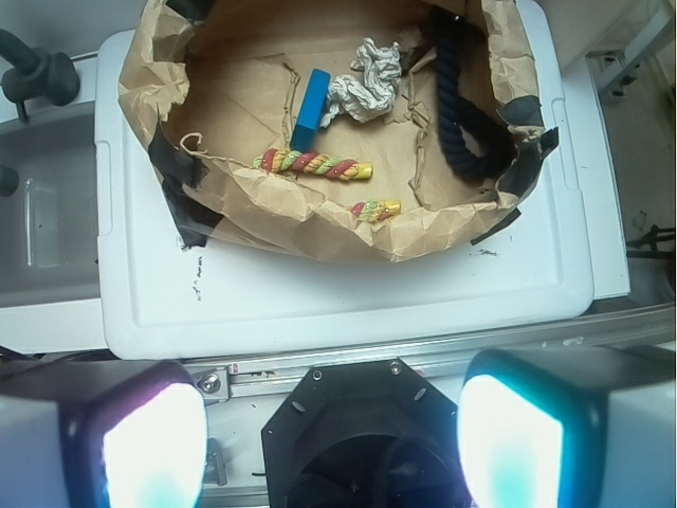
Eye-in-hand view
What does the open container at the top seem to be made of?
Crumpled brown paper

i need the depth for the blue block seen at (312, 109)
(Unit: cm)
25.3 cm.

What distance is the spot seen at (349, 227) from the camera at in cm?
17.7 cm.

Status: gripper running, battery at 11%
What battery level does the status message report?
The status message reports a battery level of 11%.

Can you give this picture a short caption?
Paper bag of odds and ends

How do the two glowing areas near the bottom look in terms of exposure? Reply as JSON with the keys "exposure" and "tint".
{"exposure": "overexposed", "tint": "bluish and purple at the edges"}

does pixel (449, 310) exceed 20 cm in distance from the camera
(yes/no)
Yes.

